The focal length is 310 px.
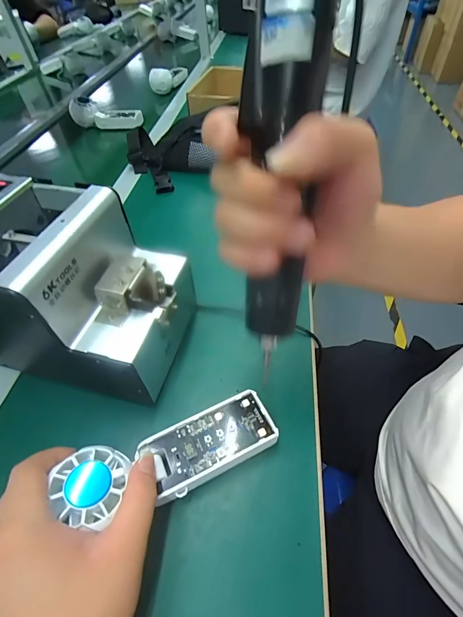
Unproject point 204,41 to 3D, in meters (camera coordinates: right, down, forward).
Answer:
(-0.097, -0.956, 1.116)

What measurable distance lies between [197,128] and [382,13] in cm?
84.0

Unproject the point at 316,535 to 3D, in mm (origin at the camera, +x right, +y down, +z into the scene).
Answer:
(62, 168, 230)

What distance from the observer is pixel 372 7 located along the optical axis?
899 mm

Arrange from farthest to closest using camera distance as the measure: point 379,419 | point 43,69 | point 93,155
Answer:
1. point 43,69
2. point 93,155
3. point 379,419

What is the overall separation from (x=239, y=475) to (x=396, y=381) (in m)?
0.369

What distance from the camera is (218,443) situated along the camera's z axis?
24.5 centimetres

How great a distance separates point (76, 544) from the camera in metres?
0.175

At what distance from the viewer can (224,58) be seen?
41.71 inches

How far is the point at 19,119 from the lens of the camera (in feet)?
4.475

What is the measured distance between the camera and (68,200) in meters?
0.282

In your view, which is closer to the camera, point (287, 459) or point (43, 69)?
point (287, 459)

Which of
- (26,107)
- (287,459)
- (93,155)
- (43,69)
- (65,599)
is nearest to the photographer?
(65,599)

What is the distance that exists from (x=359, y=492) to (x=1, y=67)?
179.7 cm

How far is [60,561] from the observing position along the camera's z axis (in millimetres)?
163

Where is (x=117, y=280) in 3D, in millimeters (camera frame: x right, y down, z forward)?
(-93, -23, 255)

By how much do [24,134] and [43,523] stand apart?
0.926m

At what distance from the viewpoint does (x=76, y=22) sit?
1.570 metres

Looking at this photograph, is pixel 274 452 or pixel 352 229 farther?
pixel 274 452

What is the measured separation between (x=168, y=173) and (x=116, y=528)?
537 millimetres

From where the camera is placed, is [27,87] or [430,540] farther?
[27,87]

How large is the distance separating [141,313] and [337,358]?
1.336 feet

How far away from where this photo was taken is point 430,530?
29.1 centimetres
